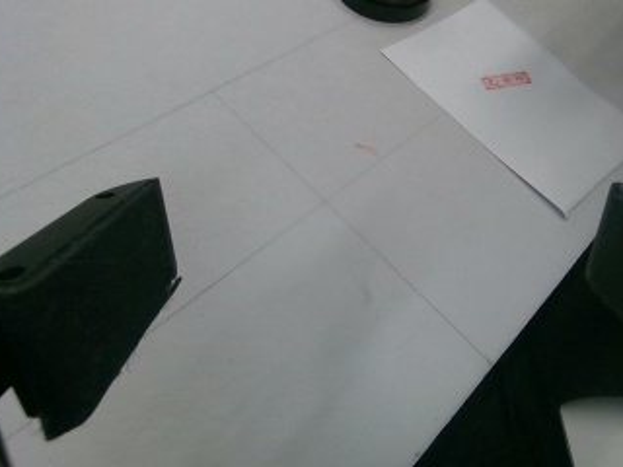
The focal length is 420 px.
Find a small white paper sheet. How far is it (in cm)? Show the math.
Pixel: (551, 129)
Opposite edges: (432, 27), (609, 174)
Size in pixels = sqrt((609 - 432)^2 + (174 - 27)^2) = 230 px
True size ≈ 14.8 cm
Depth = focal length * true size / size in pixels = 420 * 14.8 / 230 = 27.0 cm
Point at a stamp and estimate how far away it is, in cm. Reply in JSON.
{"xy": [497, 82], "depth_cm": 27.0}
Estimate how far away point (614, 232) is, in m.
0.077
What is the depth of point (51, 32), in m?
0.233
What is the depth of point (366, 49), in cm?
26.6
